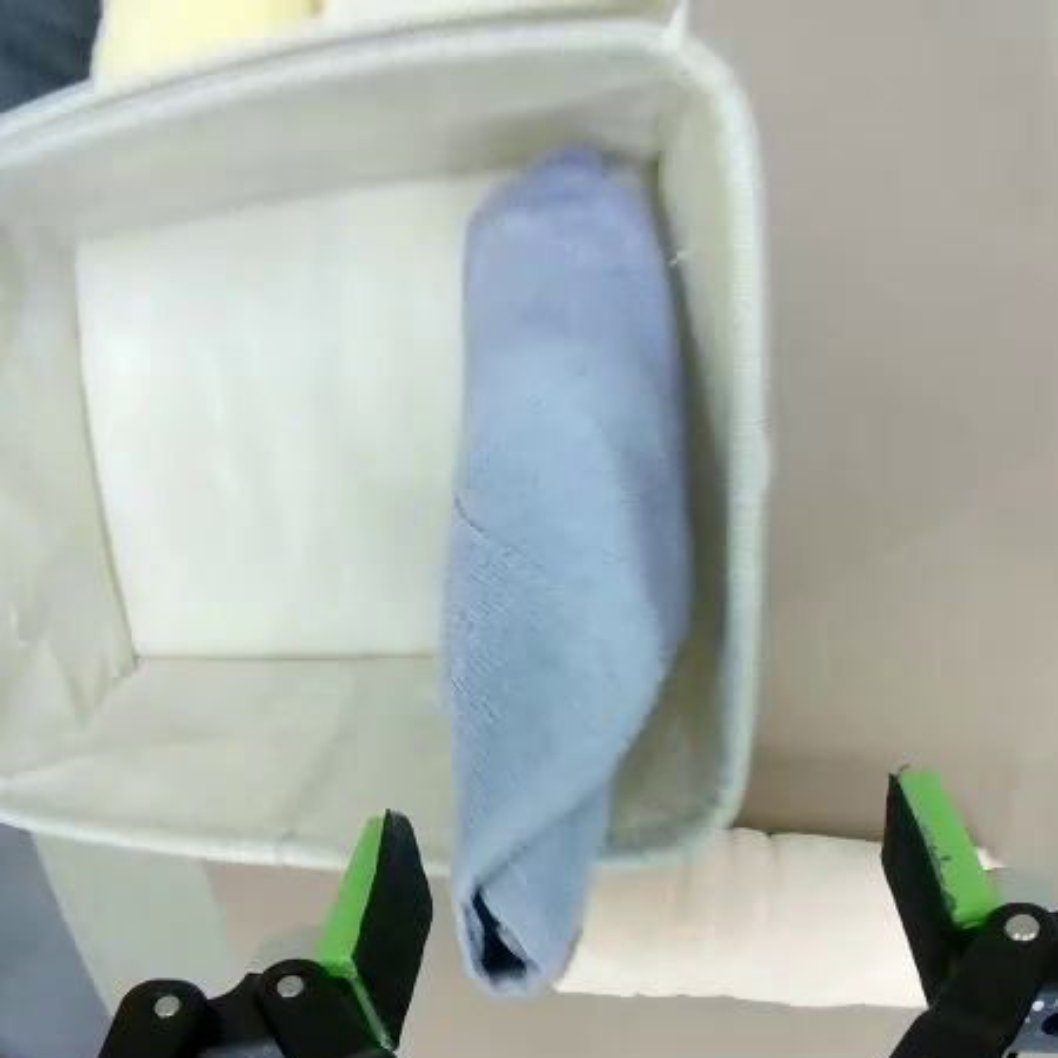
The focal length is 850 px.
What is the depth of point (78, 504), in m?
0.332
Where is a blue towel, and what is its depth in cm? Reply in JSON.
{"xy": [567, 600], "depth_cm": 21.8}
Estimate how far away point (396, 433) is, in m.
0.338
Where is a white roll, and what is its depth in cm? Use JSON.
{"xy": [769, 918], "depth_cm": 33.0}
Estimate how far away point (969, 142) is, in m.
0.282
